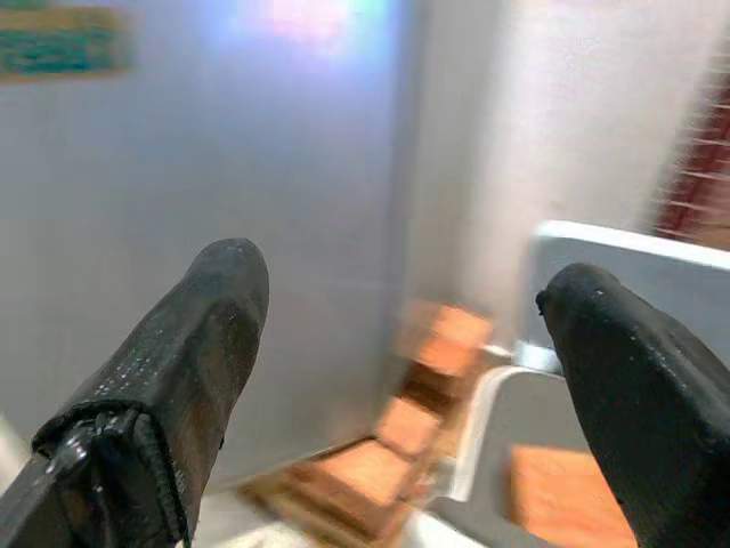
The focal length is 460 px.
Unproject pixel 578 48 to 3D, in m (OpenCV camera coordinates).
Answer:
(0.341, -0.347, 0.730)

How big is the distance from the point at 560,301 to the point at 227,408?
6.7 cm

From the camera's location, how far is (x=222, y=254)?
89 millimetres

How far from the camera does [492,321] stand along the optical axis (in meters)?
1.060

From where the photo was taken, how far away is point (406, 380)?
0.904 m

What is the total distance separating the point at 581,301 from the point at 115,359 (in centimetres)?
7.9

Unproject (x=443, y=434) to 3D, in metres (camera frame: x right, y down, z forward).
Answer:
(0.150, 0.315, 0.876)

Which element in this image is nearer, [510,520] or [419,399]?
[510,520]

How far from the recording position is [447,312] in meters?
1.022

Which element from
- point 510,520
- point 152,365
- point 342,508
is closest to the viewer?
point 152,365

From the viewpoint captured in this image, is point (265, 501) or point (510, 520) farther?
point (265, 501)

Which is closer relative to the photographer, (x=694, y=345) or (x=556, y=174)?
(x=694, y=345)

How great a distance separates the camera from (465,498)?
462mm

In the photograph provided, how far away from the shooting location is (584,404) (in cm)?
8.3

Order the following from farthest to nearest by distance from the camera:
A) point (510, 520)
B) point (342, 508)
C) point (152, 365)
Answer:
point (342, 508) > point (510, 520) > point (152, 365)

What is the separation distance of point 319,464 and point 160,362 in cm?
73.5

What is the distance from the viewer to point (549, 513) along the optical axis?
1.304 feet

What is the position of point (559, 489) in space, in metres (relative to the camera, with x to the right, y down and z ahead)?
(0.176, 0.198, 0.413)

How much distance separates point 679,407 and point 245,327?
6.7cm

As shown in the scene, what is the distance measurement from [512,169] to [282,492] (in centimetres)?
73.5

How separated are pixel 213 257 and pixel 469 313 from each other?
1035mm

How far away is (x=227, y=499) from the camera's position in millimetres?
896

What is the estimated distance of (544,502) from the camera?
1.326ft
